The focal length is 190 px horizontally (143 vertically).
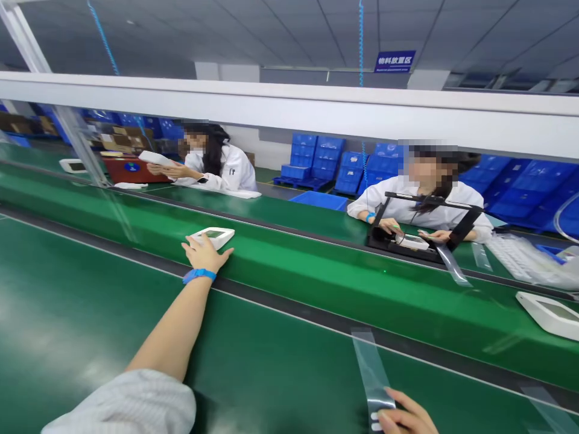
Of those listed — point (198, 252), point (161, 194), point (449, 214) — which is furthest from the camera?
point (161, 194)

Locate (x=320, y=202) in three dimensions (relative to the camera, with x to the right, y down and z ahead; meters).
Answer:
(0.308, -0.193, 1.807)

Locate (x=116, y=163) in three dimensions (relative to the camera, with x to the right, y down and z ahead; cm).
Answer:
(-89.7, -37.1, 110.3)

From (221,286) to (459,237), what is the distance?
78.2 centimetres

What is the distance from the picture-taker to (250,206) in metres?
1.223

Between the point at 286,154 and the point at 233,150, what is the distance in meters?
3.582

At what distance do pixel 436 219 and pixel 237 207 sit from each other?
1.109 metres

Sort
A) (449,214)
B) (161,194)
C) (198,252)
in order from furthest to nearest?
(161,194) > (449,214) > (198,252)

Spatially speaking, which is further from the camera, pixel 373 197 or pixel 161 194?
pixel 161 194

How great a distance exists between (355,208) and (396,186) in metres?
0.224

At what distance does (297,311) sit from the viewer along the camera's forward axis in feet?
1.331

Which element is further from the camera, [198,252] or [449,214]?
[449,214]

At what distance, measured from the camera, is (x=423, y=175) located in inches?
32.43

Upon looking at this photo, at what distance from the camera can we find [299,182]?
386.6 cm

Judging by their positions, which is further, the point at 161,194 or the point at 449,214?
the point at 161,194

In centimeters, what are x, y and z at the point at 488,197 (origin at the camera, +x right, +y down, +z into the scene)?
(367.4, -47.9, 304.8)

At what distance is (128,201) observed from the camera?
1211mm

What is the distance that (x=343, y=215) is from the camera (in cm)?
100.5

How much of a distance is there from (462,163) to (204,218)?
1.308 meters

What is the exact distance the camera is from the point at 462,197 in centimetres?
72.1

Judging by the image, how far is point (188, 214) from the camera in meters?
1.196

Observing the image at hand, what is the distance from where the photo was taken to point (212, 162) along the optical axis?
3.585 feet

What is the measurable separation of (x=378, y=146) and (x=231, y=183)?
275.2 centimetres
